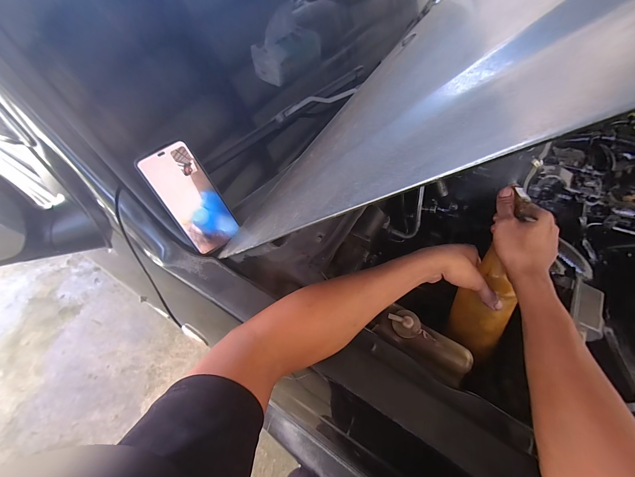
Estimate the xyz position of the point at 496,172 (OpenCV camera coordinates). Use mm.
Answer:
(472, -174, 717)

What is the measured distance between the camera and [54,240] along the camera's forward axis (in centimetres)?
45.0

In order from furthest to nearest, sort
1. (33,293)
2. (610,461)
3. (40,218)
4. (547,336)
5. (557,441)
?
(33,293) > (40,218) > (547,336) > (557,441) > (610,461)

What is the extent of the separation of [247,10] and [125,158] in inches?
77.72

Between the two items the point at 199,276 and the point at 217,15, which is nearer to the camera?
the point at 199,276

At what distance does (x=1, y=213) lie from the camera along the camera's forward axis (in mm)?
471

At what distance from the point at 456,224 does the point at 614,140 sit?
44.4 centimetres

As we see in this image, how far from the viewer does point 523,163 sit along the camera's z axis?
659mm

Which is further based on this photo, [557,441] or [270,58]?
[270,58]

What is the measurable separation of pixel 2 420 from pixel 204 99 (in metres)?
1.873

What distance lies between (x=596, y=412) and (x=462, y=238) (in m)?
0.591

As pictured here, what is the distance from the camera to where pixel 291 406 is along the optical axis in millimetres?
460

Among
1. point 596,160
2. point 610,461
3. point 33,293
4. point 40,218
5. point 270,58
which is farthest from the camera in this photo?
point 33,293

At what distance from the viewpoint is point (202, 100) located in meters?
1.594

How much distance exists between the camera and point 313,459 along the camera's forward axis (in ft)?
1.458

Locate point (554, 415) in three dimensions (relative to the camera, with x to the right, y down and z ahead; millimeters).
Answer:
(251, 187, 288)

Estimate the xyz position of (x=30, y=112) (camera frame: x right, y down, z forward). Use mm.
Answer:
(-409, -179, 387)

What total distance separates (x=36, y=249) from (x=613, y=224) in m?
1.147

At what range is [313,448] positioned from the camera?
1.465 feet

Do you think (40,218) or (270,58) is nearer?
(40,218)

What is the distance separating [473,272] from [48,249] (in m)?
0.675

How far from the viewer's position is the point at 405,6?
0.908 m
